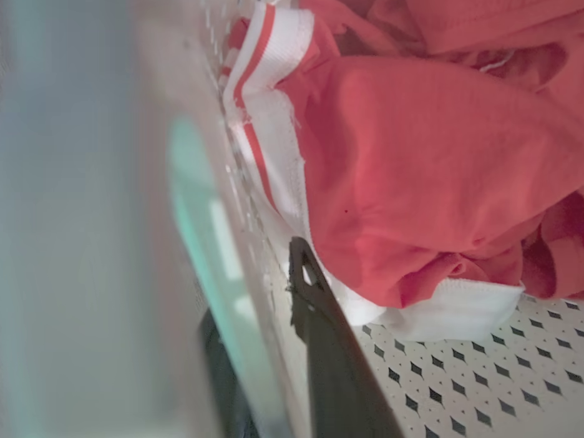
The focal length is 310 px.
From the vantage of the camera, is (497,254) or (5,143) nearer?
(497,254)

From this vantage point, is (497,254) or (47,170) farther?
(47,170)

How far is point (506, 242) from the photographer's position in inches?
6.39

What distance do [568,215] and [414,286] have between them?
102 mm

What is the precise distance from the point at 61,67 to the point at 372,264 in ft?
1.067

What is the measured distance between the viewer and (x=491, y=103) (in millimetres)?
121

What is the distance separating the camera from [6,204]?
30.3cm

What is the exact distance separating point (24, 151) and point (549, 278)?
1.457ft

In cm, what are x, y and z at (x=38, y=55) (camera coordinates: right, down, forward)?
(-23.5, -15.2, 26.3)

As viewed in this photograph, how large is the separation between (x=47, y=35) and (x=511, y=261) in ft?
1.331

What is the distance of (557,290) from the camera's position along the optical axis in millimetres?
174

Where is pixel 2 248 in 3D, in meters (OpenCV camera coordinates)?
(-0.316, 0.032, 0.316)

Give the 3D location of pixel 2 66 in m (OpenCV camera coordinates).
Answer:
(-0.271, -0.143, 0.262)

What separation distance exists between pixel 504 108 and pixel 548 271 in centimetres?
11.4

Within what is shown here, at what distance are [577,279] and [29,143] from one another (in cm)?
45.2

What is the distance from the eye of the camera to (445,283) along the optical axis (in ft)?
0.531

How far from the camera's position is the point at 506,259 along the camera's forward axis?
0.561 feet

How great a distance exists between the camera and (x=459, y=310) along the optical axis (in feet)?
0.562

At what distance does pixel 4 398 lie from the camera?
0.381m

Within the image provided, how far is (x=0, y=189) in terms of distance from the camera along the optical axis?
297mm
